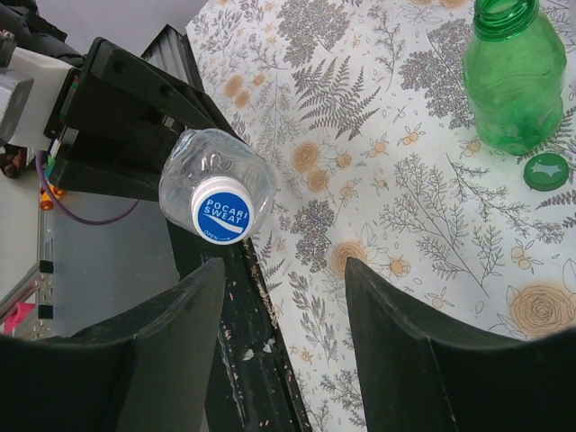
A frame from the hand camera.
Going to the green cap seen at (546, 171) after the white cap seen at (222, 207), would the gripper head right or left? right
If the camera faces along -z, as in OpenGL, which would have the larger z coordinate, the white cap seen at (222, 207) or the green cap seen at (546, 171)? the white cap
Suppose the robot is aiming for the green bottle seen at (515, 58) but is positioned above the white cap seen at (222, 207) by mistake. To fix this, should it move right or left? right
Treating the image as a 2D array with row 0 at the bottom, is the green bottle seen at (515, 58) in a lower-numbered row than the white cap seen at (222, 207)? no
With only the camera's flash lighting them and equally reflective surfaces, which should I tell someone will look dimmer, the green cap seen at (546, 171) or the white cap seen at (222, 207)? the green cap
